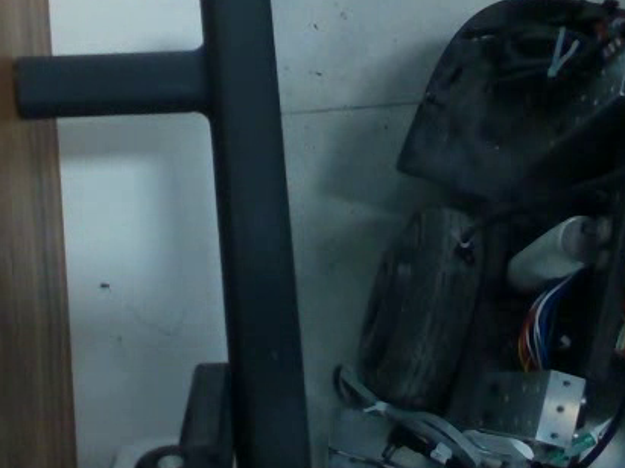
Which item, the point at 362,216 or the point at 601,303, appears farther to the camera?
the point at 362,216

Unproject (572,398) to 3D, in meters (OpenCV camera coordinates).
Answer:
(0.143, 0.091, 0.510)

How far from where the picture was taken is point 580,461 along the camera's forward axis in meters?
0.560

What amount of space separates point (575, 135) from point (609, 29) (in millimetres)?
69

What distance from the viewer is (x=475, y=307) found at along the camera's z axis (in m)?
0.640

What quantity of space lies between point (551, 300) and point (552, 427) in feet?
0.354

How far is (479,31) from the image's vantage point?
0.680m

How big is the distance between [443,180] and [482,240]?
0.059 meters

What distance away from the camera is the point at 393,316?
66.3cm

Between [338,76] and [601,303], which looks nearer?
[601,303]

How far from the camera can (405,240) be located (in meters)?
0.675

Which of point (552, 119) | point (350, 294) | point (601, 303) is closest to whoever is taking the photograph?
point (601, 303)

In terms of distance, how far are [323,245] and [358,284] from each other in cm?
4.3

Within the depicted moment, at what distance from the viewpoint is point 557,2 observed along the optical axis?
66.9 centimetres

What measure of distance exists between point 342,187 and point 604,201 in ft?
0.764

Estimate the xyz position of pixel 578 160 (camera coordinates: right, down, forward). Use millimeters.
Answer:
(179, -49, 631)

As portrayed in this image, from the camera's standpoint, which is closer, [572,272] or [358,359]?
[572,272]

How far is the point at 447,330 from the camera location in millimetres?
634

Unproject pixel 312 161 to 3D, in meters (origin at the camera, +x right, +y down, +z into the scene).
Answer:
(0.000, -0.059, 0.759)

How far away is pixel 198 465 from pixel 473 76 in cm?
57.4

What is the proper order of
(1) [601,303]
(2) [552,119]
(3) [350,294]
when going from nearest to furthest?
(1) [601,303] < (2) [552,119] < (3) [350,294]

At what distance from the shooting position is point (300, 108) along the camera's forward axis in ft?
2.506

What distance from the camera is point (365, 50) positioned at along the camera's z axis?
0.781 metres
